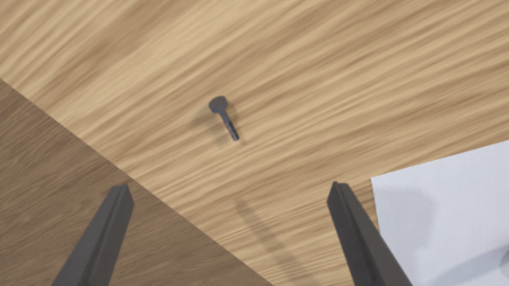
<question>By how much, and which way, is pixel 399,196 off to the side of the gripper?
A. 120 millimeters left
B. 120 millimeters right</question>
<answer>B. 120 millimeters right</answer>
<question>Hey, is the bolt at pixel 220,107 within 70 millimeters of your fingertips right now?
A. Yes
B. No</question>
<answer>A. Yes</answer>
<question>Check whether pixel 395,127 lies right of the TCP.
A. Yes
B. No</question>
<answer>A. Yes</answer>
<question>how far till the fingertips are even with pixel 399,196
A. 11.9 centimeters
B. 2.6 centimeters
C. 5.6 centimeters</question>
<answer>C. 5.6 centimeters</answer>
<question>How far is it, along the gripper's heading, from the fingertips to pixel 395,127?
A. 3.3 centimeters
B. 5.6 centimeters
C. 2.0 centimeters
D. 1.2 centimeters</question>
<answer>B. 5.6 centimeters</answer>
